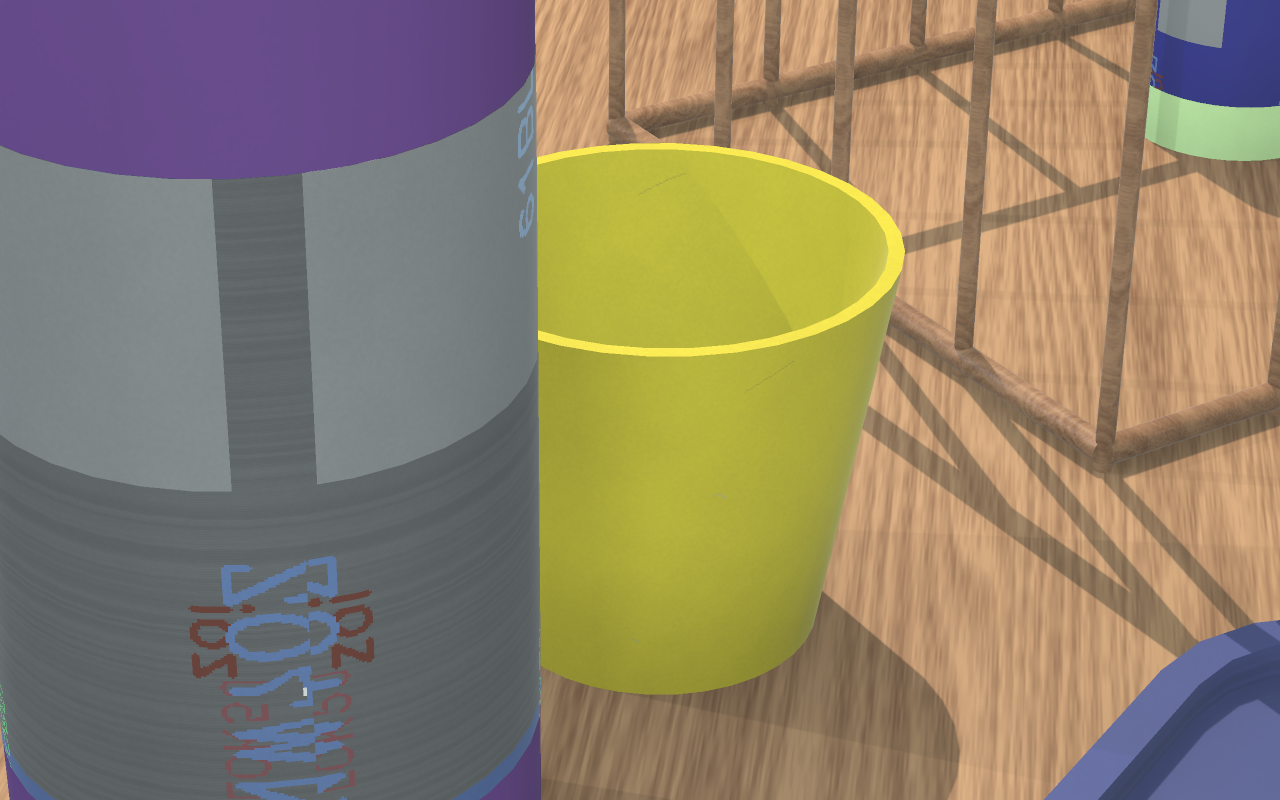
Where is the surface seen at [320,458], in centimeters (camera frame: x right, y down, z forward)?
(-4.5, 0.8, 43.4)

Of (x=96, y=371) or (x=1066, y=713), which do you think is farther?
(x=1066, y=713)

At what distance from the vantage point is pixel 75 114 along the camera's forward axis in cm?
40.9

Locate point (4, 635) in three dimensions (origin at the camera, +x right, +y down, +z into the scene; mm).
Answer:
(-98, 36, 471)

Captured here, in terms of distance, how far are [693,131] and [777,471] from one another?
0.880ft

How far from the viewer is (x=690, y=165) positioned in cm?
60.3

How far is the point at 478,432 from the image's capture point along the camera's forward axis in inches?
17.74

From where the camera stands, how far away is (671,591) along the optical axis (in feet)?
1.842

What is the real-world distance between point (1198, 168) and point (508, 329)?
1.240ft

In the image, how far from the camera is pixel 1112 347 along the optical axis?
63.7cm

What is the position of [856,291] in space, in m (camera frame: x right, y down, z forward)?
(0.041, -0.021, 0.584)

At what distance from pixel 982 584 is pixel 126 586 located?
22.1cm

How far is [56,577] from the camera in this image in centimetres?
45.1

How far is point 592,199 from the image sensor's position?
0.604 meters

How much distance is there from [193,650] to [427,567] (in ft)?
0.119

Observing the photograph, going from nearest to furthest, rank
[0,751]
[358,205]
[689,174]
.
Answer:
[358,205] < [0,751] < [689,174]

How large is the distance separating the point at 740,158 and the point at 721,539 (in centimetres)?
8.6

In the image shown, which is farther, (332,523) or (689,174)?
(689,174)

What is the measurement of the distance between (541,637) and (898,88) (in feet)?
0.974

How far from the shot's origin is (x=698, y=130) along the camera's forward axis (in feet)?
2.645

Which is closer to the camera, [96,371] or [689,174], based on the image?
[96,371]

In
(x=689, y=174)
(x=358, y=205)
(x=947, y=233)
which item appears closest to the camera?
(x=358, y=205)

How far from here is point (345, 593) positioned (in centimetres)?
44.6
